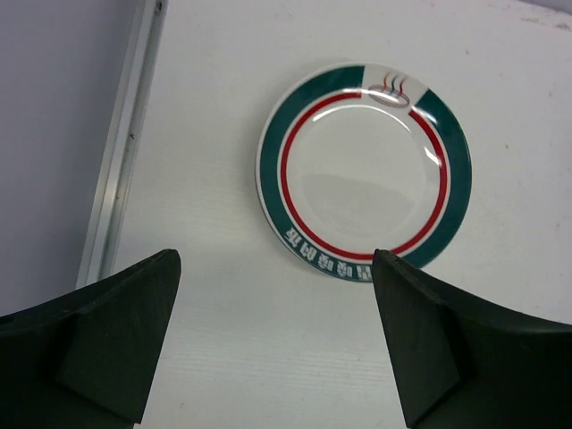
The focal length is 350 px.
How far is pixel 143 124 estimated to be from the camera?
1.044 ft

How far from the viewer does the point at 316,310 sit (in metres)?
0.33

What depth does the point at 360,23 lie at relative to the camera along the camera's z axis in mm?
350

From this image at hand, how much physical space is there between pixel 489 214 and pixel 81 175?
0.40 m

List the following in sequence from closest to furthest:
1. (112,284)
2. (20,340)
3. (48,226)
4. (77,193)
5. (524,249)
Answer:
(20,340) < (112,284) < (48,226) < (77,193) < (524,249)

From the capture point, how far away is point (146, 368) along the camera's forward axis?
116mm

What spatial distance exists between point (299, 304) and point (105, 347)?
25.0 centimetres

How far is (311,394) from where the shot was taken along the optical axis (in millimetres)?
326

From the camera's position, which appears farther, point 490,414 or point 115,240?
point 115,240

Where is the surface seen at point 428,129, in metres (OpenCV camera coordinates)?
(0.134, -0.086, 0.333)

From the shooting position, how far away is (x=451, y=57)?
1.187ft

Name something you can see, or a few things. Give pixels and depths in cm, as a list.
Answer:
- white plate [364,172]: 33.2 cm
- purple wall [54,134]: 28.5 cm
- aluminium rail [121,171]: 32.4 cm

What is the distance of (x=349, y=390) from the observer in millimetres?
331

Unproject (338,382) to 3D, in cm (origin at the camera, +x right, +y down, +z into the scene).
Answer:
(4.7, 15.6, 33.0)

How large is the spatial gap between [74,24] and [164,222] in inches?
7.38

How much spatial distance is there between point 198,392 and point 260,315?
0.09m

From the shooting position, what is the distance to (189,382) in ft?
1.03

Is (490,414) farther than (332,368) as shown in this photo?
No
